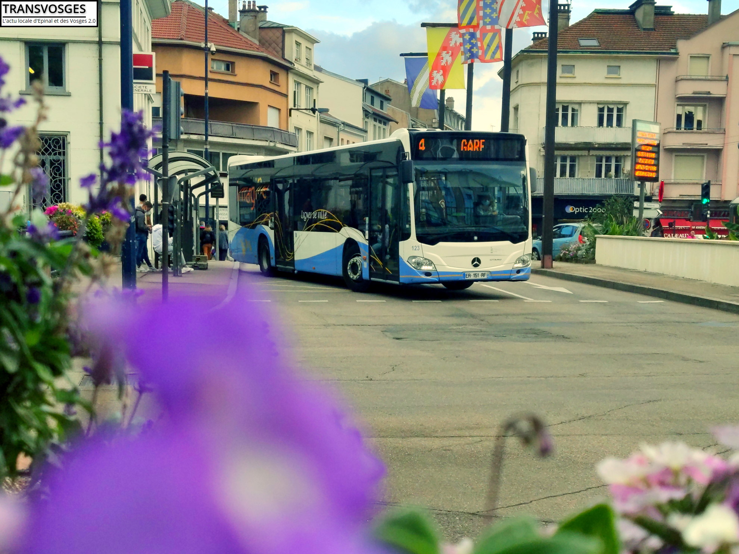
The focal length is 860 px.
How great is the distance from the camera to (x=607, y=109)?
5581 centimetres

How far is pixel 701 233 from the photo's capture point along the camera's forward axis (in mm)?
33844

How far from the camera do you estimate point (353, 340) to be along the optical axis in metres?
10.3

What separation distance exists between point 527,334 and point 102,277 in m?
10.2

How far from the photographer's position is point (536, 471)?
15.9ft

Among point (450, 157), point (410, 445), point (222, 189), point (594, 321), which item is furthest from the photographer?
point (222, 189)

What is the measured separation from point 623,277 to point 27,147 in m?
20.3

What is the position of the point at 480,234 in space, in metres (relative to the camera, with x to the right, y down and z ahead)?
(1.99, -0.77, 15.41)

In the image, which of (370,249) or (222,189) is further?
(222,189)

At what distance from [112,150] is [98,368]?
431mm

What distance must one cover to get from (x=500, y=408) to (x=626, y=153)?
5221cm

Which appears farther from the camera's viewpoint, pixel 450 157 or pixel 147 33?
pixel 147 33

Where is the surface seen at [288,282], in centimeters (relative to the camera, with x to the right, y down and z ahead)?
(-184, 14, 1953)

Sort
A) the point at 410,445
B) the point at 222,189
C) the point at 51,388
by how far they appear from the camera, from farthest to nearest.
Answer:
1. the point at 222,189
2. the point at 410,445
3. the point at 51,388

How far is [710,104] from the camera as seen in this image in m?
54.4

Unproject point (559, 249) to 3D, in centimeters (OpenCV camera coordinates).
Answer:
(683, -101, 3108)

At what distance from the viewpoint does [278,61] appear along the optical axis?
57031 mm

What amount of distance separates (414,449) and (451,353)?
418cm

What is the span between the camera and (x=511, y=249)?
15.7m

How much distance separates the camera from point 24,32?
2286 cm

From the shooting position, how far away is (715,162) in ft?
177

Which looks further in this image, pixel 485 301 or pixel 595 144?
pixel 595 144

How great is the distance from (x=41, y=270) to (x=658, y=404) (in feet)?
20.5
